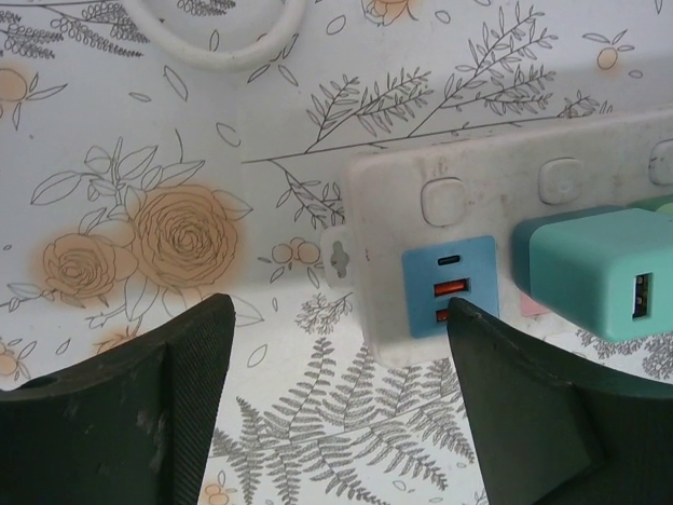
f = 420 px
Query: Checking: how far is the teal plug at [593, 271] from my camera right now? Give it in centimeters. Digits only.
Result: 10.8
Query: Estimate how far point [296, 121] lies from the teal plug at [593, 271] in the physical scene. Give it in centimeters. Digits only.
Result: 11.0
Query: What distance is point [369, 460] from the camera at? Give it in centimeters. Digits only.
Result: 20.1
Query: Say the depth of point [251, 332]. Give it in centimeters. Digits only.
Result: 17.7
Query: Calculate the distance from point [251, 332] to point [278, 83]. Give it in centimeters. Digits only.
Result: 9.9
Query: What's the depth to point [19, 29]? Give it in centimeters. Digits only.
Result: 14.0
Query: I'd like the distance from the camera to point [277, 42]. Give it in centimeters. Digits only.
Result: 14.6
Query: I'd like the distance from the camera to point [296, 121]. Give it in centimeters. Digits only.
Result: 15.8
